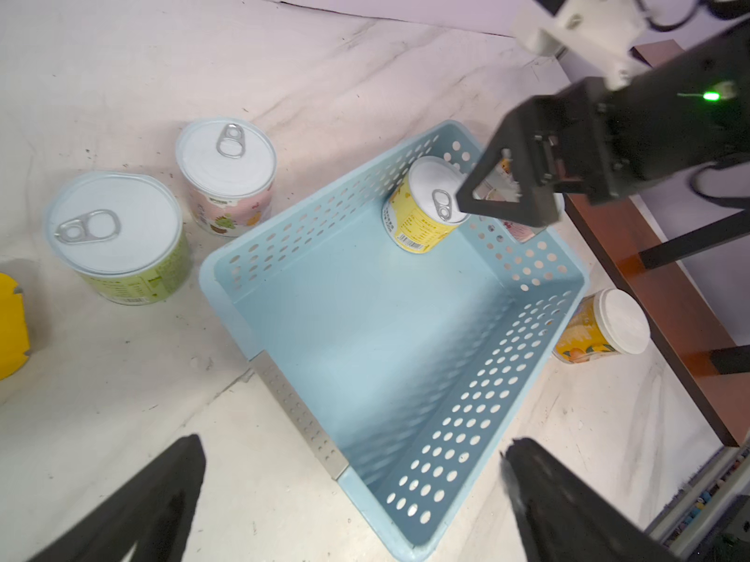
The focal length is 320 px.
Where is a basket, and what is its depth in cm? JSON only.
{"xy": [396, 346], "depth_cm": 30.7}
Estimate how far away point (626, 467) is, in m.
0.353
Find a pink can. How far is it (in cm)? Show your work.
Pixel: (224, 151)
Edge pixels: (189, 186), (276, 162)
Span in pixels = √((276 − 189)² + (186 − 162)²) = 90 px
Actual span ≈ 6.9 cm
Distance from the camera = focal length × actual span ÷ span in pixels = 320 × 6.9 ÷ 90 = 24.5 cm
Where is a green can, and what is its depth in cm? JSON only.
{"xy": [115, 235], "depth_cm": 20.4}
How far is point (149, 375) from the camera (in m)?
0.234
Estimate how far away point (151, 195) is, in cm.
22.1
